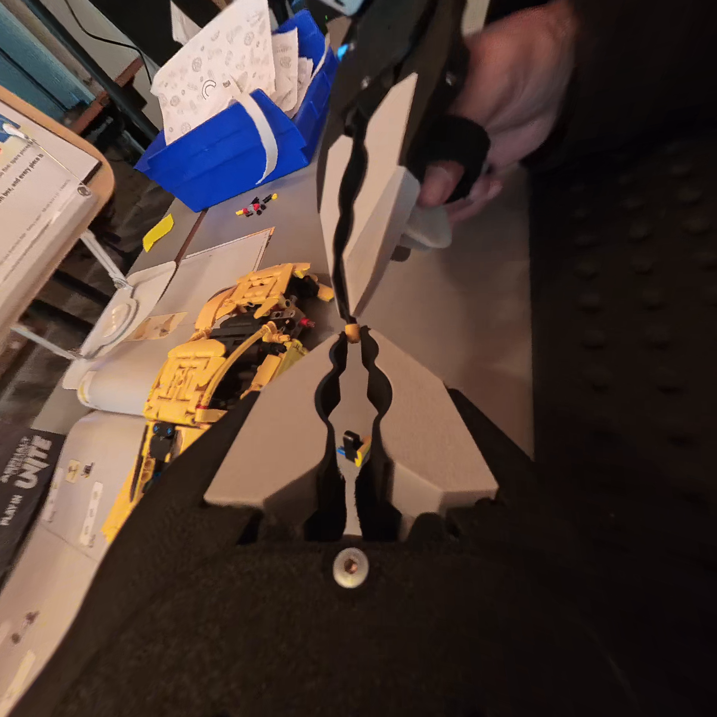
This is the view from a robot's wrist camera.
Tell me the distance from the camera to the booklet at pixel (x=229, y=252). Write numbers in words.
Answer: Four hundred twenty-four millimetres
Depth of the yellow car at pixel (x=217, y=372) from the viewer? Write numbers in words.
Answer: Two hundred three millimetres
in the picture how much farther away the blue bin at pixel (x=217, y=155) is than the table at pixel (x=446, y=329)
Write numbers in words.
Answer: Two hundred twenty-two millimetres
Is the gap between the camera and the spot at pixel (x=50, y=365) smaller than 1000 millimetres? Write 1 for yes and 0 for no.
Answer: 0
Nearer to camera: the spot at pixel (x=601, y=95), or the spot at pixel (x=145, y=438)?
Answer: The spot at pixel (x=601, y=95)
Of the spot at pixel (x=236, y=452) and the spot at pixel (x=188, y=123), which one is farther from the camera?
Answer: The spot at pixel (x=188, y=123)
